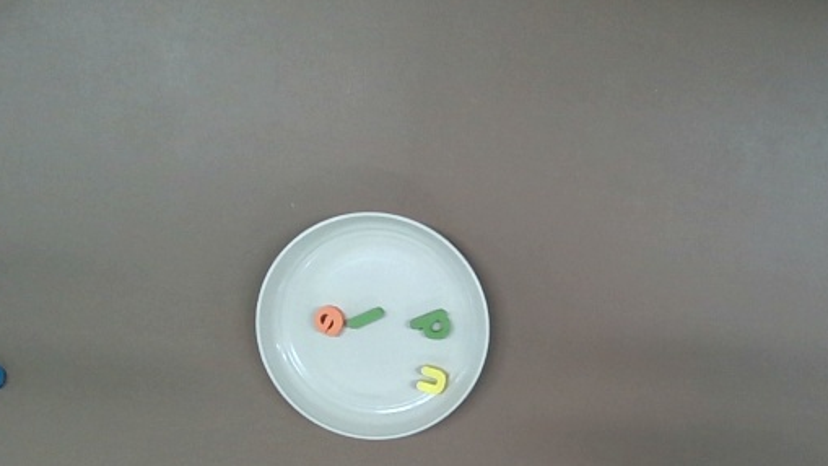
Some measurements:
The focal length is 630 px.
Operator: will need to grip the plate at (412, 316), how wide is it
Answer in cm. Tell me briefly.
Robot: It's about 19.9cm across.
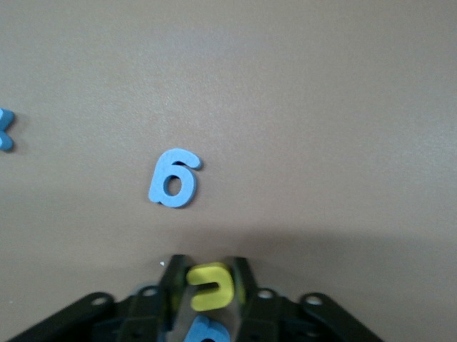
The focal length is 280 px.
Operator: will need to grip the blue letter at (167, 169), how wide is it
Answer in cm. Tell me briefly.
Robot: It's about 2.4cm across.
